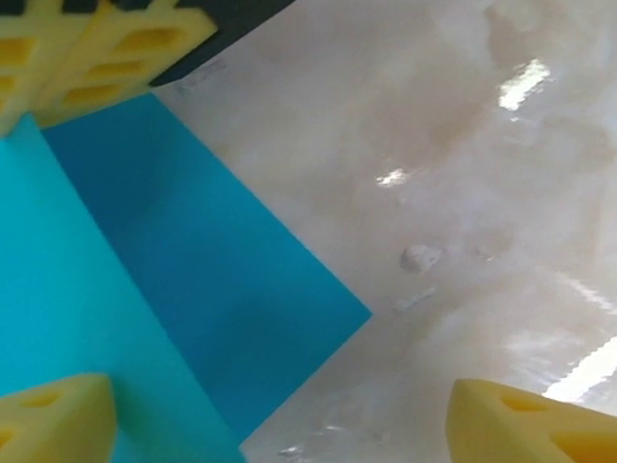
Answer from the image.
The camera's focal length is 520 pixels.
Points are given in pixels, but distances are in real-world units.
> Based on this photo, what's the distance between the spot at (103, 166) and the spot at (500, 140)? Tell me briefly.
My estimate is 9.8 centimetres.
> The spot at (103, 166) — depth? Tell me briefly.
Its depth is about 12.9 centimetres.
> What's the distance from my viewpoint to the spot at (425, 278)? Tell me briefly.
Roughly 12.4 centimetres from the viewpoint.
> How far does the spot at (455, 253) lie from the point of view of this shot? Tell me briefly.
The depth is 12.3 centimetres.
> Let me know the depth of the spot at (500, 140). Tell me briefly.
Its depth is about 12.2 centimetres.
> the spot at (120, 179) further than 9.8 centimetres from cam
Yes
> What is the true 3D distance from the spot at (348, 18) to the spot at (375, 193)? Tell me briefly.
Best guess: 4.3 centimetres.
